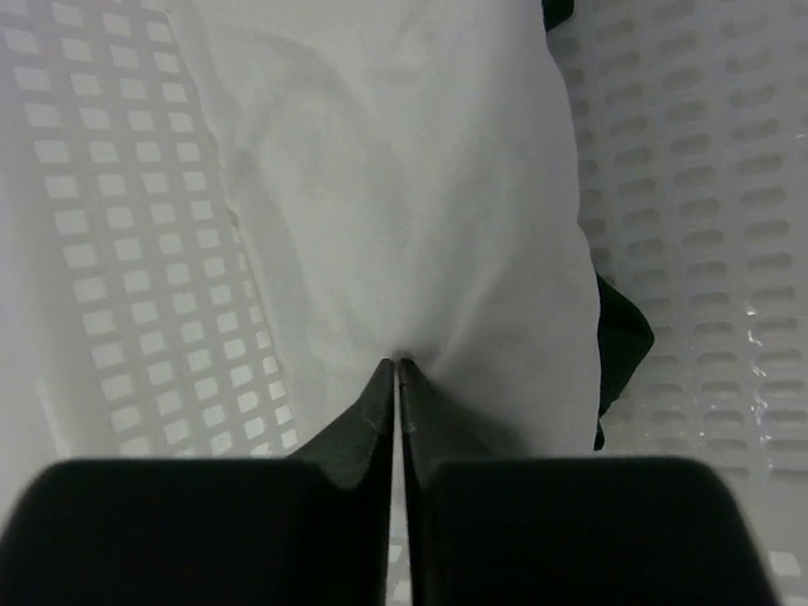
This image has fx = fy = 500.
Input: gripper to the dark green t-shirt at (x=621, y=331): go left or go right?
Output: Right
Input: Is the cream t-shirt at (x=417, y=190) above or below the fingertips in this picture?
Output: Above
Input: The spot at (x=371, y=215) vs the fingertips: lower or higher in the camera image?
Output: Higher
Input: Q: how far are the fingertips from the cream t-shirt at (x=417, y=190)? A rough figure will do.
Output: 5 cm
